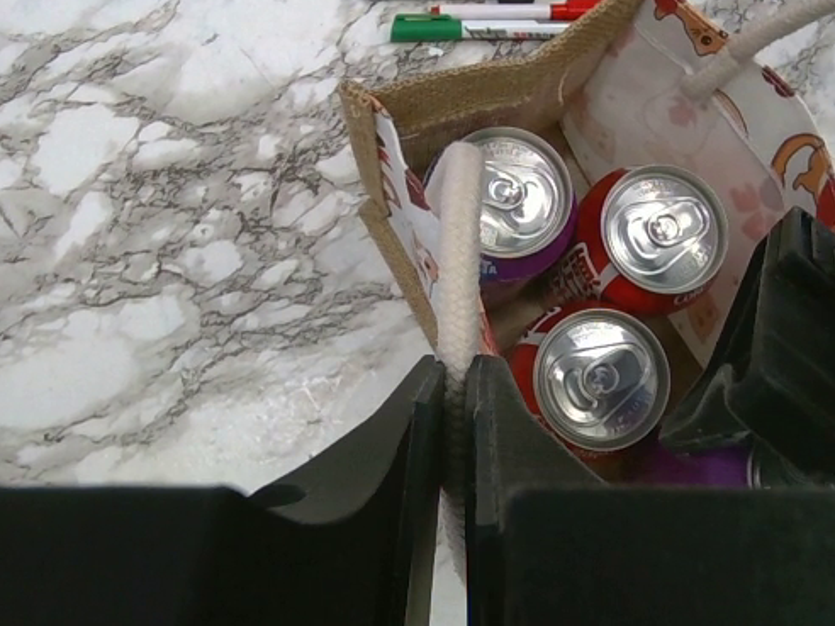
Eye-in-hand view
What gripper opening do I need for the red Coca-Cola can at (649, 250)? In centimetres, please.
Close to 5.9cm.
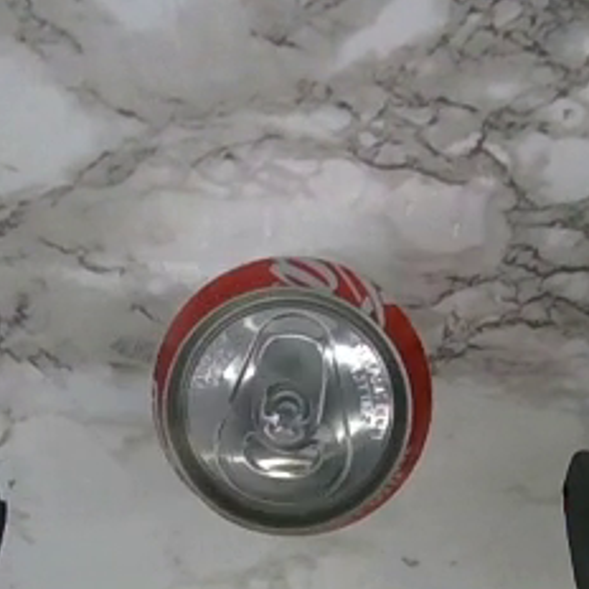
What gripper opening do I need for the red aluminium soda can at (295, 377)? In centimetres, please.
Close to 6.1cm.
